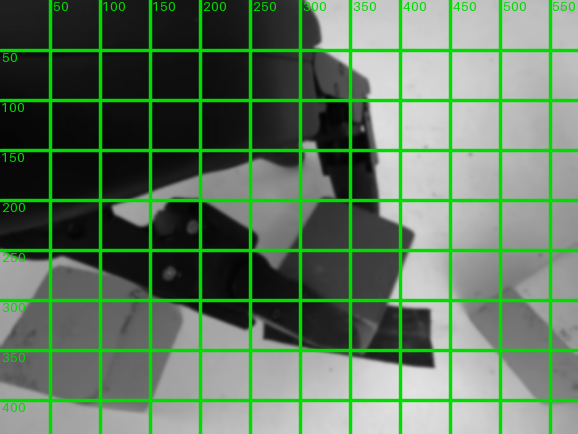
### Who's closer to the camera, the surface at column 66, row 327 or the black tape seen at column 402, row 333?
the surface at column 66, row 327

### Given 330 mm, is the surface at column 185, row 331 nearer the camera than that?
yes

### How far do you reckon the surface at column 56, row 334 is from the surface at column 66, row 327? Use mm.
4 mm

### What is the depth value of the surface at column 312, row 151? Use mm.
248 mm

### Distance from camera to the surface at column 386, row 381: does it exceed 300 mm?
no

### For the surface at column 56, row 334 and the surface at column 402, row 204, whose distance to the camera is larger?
the surface at column 402, row 204

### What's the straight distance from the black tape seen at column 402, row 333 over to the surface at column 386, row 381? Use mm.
27 mm

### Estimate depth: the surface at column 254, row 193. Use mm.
230 mm

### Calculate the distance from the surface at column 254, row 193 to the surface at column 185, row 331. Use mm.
92 mm

